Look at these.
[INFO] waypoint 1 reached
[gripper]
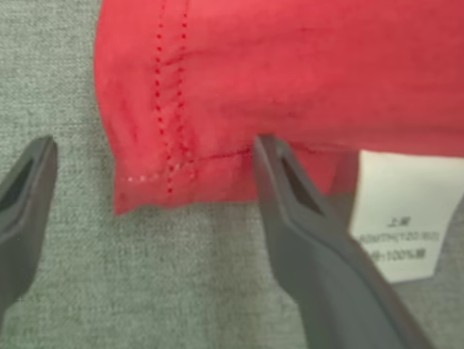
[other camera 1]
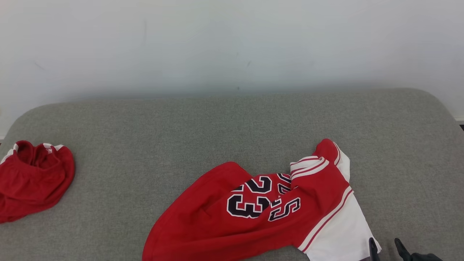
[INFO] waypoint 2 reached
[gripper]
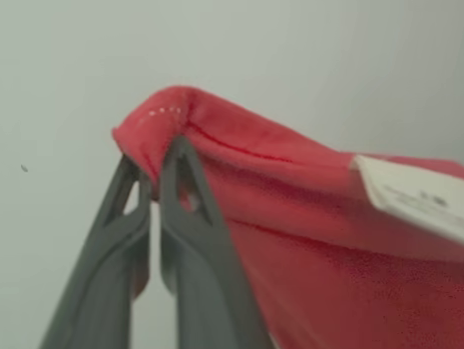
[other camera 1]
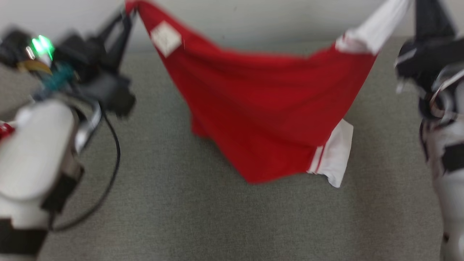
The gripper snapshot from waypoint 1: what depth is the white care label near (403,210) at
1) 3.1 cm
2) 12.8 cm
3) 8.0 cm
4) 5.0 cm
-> 2
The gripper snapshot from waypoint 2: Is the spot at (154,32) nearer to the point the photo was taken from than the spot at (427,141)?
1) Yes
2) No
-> 1
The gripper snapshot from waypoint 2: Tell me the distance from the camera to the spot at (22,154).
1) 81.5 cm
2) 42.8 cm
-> 2
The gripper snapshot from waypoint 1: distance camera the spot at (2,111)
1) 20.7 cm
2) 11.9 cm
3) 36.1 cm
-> 2
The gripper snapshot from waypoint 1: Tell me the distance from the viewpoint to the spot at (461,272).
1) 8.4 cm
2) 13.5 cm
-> 2
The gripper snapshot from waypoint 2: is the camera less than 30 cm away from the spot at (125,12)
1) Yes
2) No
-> 2
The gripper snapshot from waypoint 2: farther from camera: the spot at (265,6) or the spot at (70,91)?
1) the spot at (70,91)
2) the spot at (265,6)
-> 2
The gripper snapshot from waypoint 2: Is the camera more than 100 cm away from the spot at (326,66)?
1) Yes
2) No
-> 2
